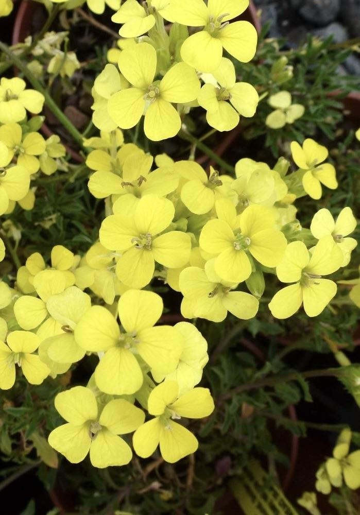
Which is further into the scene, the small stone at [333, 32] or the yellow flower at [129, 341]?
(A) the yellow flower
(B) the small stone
(B) the small stone
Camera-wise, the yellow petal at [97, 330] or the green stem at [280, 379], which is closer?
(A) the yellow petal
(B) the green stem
(A) the yellow petal
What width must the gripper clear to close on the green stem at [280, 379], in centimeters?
0.2 centimetres
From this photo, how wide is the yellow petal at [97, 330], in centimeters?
1.0 centimetres
